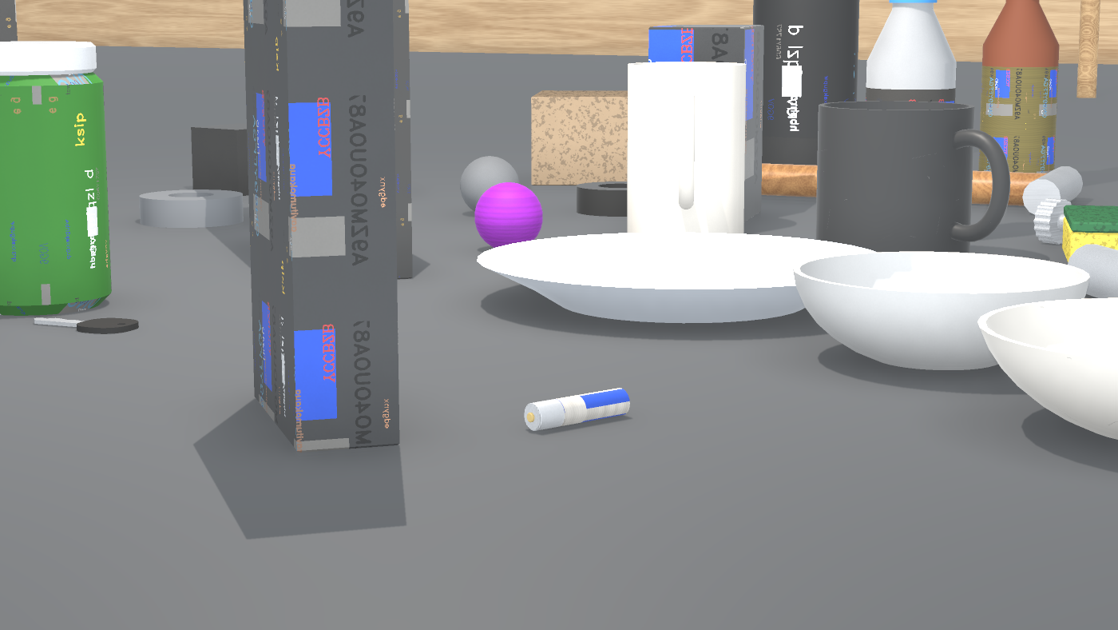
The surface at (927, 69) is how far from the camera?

roughly 4.0 ft

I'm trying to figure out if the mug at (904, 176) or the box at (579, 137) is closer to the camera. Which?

the mug

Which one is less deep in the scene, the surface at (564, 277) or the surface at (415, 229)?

the surface at (564, 277)

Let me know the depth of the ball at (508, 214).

roughly 3.9 ft

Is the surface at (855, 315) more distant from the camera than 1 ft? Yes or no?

yes

